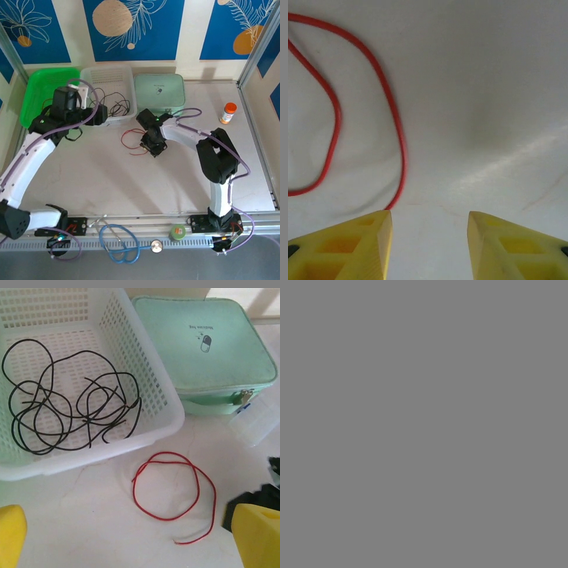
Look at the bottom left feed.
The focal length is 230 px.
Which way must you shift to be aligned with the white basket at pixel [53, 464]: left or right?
Hmm, left.

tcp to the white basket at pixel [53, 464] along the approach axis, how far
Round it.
I'd say 15 centimetres.

